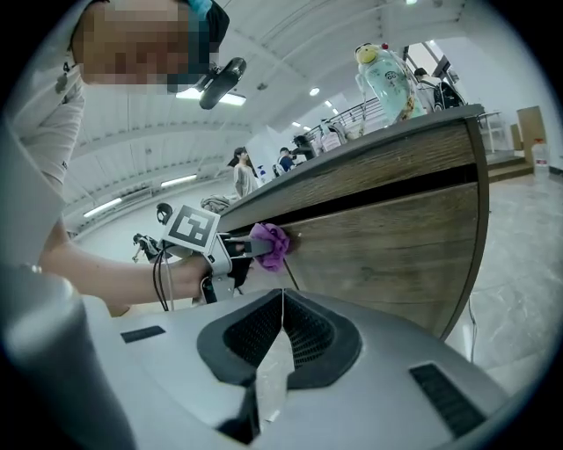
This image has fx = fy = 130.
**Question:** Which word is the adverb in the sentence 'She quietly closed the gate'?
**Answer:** Quietly

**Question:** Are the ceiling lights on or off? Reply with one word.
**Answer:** On

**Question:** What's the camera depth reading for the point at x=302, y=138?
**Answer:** It's 0.52 m away.

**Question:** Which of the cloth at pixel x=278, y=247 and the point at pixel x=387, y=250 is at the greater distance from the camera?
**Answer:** The cloth is further away.

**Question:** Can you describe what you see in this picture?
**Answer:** In a bright room with white walls, a person wearing a gripper device with a square black-and-white marker holds a purple cloth against a dark piece of furniture, with other people in the background.

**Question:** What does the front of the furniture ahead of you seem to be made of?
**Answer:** Wood or wood-look board

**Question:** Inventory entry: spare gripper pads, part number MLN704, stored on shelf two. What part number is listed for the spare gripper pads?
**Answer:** MLN704

